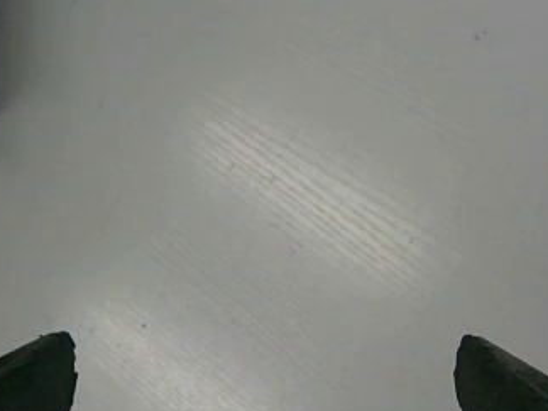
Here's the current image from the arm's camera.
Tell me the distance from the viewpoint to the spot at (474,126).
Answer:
39.9 cm
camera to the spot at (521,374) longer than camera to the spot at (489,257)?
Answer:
no
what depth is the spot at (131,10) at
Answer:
49.8 cm
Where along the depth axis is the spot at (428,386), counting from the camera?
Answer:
37.4 cm
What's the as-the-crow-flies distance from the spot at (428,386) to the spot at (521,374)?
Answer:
27.5 cm
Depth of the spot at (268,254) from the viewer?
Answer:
42.3 cm
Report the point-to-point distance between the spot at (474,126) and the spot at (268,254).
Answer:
14.8 cm
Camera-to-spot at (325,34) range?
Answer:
44.4 cm
